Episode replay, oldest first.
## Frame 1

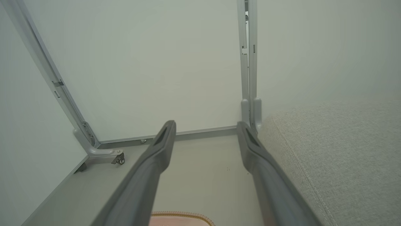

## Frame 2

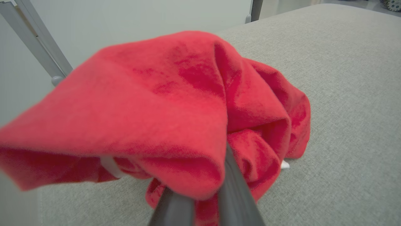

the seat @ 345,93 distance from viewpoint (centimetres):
21
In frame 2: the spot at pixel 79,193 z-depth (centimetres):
15
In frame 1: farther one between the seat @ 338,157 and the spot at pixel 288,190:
seat @ 338,157
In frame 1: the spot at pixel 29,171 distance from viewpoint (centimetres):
59
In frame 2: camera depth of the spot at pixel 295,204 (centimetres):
13
